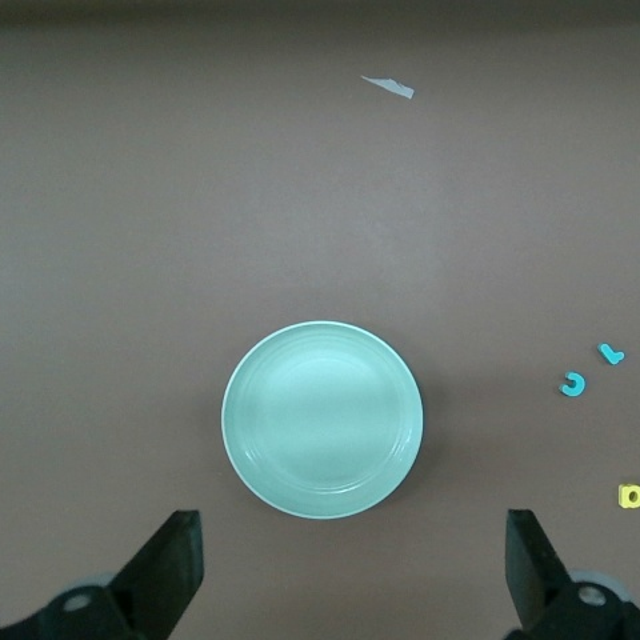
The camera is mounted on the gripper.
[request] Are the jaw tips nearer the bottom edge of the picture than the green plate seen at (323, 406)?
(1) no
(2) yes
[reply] (2) yes
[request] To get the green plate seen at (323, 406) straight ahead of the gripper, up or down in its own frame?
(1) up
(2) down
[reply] (2) down
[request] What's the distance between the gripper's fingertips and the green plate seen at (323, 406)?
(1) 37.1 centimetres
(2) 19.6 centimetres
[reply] (1) 37.1 centimetres
